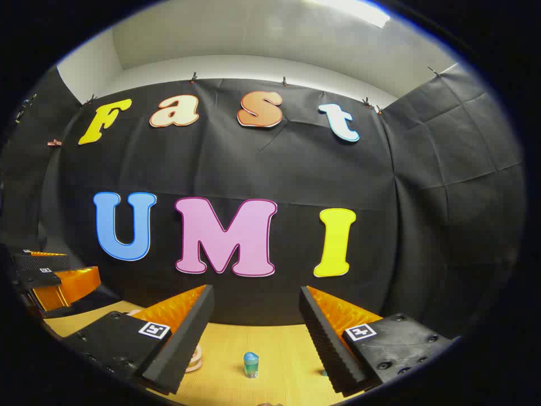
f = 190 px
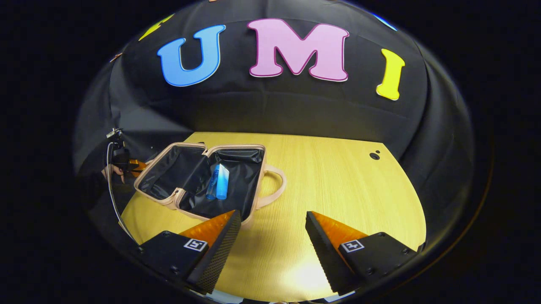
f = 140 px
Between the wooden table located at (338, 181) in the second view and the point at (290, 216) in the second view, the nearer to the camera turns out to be the point at (290, 216) in the second view.
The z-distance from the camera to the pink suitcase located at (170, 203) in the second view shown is 29.1 cm.
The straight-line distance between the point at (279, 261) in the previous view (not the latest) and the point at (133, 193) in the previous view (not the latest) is 63.4 cm.
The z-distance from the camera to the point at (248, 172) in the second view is 46.6 cm.
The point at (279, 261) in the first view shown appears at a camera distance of 61.4 cm.
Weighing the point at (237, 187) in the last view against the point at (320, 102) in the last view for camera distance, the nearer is the point at (237, 187) in the last view.
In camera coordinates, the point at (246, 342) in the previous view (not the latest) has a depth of 49.4 cm.
